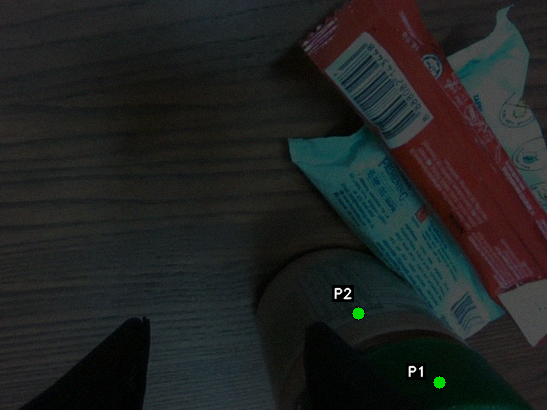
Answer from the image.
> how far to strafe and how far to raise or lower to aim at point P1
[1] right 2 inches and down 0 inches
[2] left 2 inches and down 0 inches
1
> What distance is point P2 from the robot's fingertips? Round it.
2 inches
